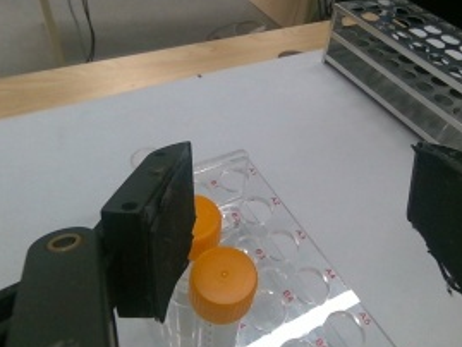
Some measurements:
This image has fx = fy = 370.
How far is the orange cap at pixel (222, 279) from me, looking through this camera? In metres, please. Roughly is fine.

0.11

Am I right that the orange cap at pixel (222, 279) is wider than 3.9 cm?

nope

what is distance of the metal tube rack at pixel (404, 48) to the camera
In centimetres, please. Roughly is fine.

35

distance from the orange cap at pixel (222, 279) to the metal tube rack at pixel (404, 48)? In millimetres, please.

314

